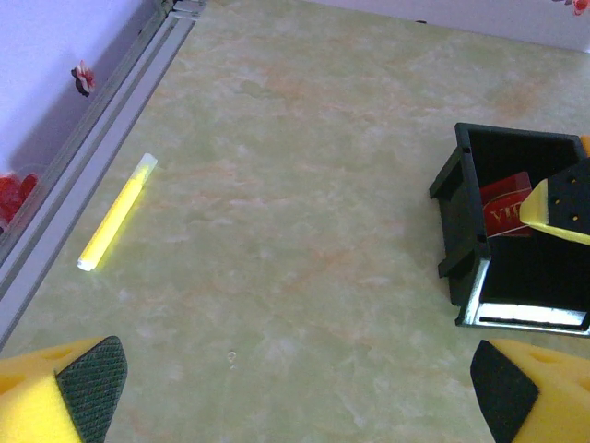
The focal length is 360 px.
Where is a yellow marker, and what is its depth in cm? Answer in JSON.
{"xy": [113, 219], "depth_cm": 34.6}
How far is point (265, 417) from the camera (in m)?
0.283
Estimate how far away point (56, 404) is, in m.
0.074
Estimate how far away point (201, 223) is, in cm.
36.2
